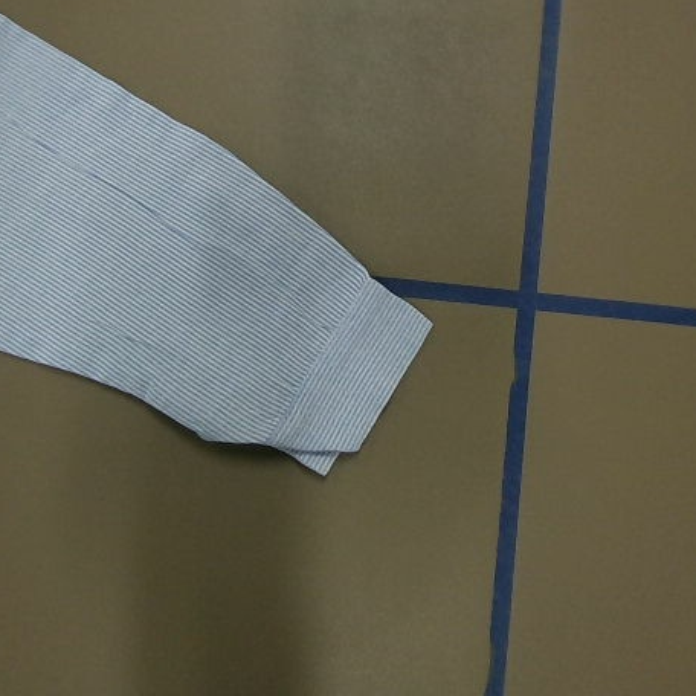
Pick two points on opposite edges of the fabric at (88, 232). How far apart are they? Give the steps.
True size ≈ 15.6 cm
Edge pixels: (24, 356), (153, 108)
Apparent size = √((153 − 24)² + (356 − 108)²) = 280 px
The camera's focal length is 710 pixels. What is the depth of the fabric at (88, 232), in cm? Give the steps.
Distance from the camera = focal length × true size ÷ apparent size = 710 × 15.6 ÷ 280 = 39.6 cm
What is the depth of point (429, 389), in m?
0.39
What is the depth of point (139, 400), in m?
0.39
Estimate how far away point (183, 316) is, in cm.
38.7
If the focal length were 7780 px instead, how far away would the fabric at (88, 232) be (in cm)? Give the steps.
Distance from the camera = focal length × true size ÷ apparent size = 7780 × 15.6 ÷ 280 = 433.5 cm
